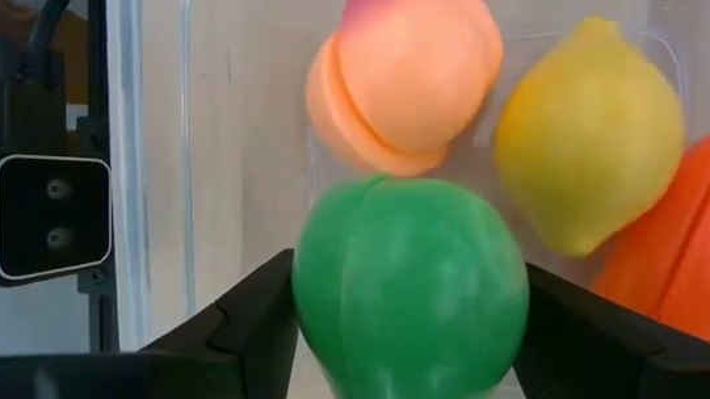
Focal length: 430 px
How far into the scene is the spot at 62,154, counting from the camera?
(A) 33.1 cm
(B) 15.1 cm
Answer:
B
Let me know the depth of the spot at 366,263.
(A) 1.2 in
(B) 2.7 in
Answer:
B
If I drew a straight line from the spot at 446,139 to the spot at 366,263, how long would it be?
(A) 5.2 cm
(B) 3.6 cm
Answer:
A
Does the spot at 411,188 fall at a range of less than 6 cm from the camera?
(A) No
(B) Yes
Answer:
A
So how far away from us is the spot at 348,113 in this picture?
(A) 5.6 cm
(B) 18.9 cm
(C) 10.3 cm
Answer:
C
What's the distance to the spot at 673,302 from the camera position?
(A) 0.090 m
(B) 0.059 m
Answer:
A
